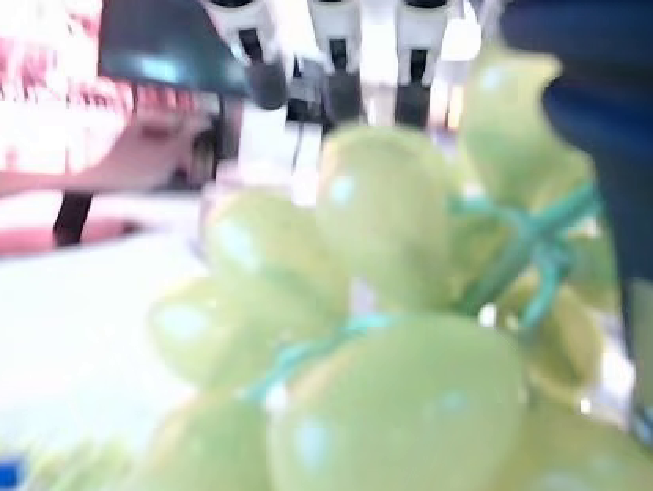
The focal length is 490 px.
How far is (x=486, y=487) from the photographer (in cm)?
9.7

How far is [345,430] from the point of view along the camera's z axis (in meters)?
0.093

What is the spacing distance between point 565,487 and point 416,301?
0.173 feet

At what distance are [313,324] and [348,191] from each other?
3.7 cm

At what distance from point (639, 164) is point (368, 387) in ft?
0.215

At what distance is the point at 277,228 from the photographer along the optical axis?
127 mm

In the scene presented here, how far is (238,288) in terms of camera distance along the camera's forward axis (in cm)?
13.2

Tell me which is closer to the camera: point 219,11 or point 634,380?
point 634,380

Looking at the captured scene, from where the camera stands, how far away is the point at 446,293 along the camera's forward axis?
12.7 centimetres

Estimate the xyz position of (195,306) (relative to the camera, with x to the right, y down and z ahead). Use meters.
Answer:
(-0.036, 0.017, 0.141)

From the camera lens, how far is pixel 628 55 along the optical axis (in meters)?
0.047

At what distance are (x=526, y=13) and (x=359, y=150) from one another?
0.215 ft

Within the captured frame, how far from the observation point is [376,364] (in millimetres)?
102

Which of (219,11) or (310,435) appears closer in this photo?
(310,435)

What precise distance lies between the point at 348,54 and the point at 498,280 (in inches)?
4.14

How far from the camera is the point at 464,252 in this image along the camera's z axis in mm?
126

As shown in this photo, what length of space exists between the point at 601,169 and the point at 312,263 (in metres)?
0.080

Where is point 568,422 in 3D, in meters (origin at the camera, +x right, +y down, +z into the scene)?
(0.051, 0.037, 0.100)

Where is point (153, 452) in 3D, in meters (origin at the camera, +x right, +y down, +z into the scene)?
(-0.037, 0.045, 0.112)

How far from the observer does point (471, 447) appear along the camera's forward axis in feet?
0.324
